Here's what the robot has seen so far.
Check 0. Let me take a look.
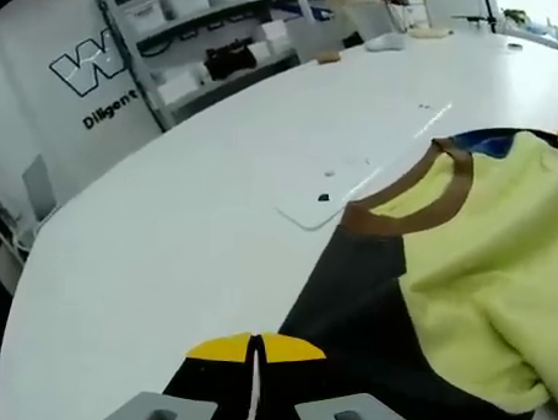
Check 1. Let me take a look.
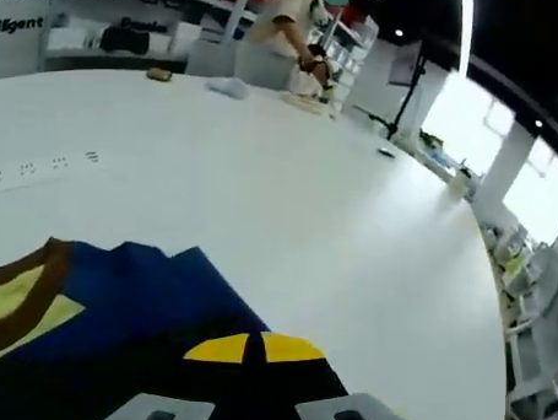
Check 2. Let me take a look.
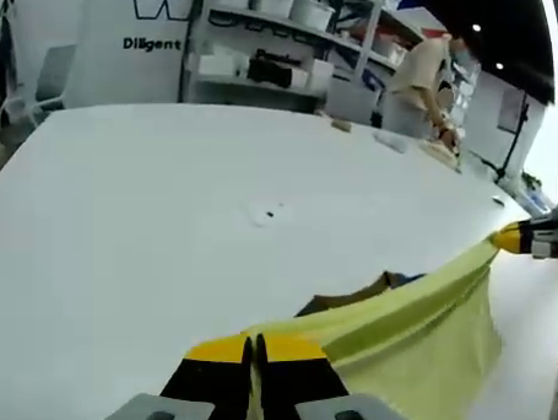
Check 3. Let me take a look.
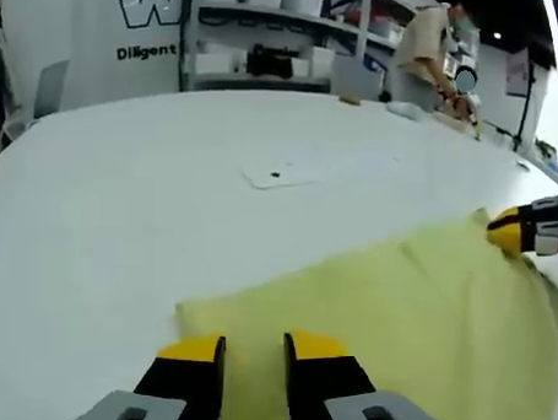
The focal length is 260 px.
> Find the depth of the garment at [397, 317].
Maybe 14.2 cm.
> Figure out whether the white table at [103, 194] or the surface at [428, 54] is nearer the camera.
Looks like the white table at [103, 194].
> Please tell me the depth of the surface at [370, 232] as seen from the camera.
About 21.9 cm.
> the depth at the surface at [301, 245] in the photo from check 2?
It's 33.4 cm away.
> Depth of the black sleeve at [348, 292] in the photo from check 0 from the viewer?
Approximately 14.1 cm.
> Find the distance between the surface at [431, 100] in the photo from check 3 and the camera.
Around 127.4 cm.
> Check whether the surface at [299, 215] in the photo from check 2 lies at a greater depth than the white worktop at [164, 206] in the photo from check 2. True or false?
true
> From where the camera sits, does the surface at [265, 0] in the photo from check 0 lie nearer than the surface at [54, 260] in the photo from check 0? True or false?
false
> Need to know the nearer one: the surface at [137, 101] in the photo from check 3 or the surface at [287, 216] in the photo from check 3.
Closer: the surface at [287, 216] in the photo from check 3
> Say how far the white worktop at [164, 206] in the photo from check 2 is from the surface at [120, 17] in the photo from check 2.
Somewhere around 228.0 cm.
